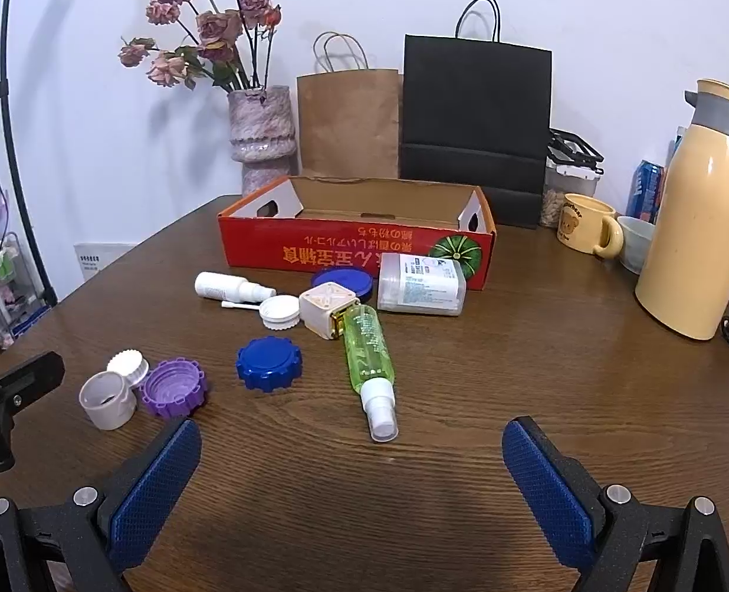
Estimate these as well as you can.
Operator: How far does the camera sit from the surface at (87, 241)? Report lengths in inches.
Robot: 39.3in
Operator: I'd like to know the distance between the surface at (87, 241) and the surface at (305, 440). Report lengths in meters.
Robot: 1.252m
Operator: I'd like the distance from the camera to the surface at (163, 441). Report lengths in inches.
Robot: 3.2in
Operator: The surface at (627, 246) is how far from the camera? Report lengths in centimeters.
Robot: 44.4cm
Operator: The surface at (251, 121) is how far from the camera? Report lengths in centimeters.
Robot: 59.2cm
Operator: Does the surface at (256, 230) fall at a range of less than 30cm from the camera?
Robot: no
